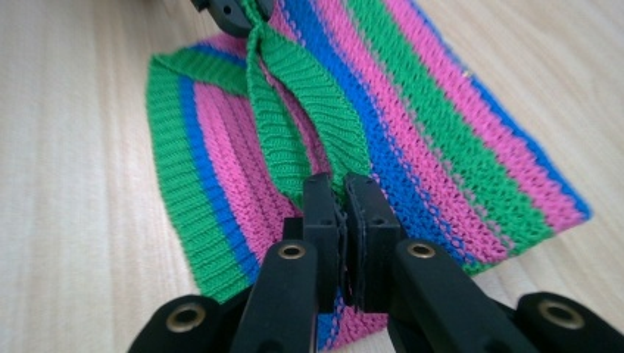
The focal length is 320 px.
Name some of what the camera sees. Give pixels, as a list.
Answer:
- green band [309, 111]

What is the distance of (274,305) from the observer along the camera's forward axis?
5.4 centimetres

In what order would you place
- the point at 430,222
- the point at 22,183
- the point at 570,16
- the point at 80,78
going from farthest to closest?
1. the point at 570,16
2. the point at 80,78
3. the point at 22,183
4. the point at 430,222

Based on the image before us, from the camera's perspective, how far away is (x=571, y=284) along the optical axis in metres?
0.133

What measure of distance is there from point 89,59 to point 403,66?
0.163 meters

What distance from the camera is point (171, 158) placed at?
13.5 cm

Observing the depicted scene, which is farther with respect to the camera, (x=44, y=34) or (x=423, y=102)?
(x=44, y=34)

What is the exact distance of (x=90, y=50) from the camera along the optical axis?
173mm

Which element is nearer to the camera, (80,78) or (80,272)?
(80,272)

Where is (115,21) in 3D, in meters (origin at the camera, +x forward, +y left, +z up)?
(0.185, 0.114, 0.091)

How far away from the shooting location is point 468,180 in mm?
103

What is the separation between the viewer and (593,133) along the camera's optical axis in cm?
17.3

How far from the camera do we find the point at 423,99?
0.121 meters

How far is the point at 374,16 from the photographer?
13.8 centimetres

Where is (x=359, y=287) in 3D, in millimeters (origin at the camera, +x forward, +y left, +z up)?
(78, -12, -27)

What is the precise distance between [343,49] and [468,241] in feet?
0.320

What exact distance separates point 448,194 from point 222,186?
8.3cm

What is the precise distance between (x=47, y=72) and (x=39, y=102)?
0.78 inches
